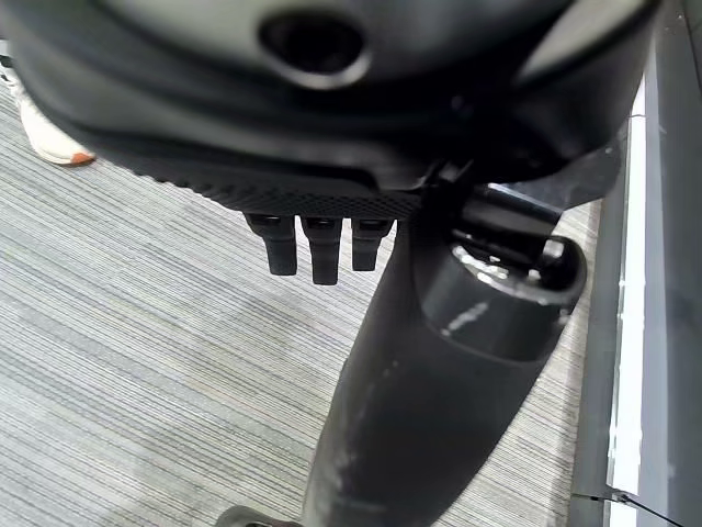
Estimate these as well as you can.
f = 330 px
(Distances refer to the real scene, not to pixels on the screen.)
The direct distance between the point at (119, 101) and the point at (510, 17) works out to 0.059 metres.
The direct distance between the point at (386, 397) and the point at (219, 488) works out to 0.596 metres.
The direct distance between the point at (552, 257) and the point at (274, 373) works out to 0.613 metres.
From the viewpoint of this photo, the point at (510, 17) is 0.045 metres away.
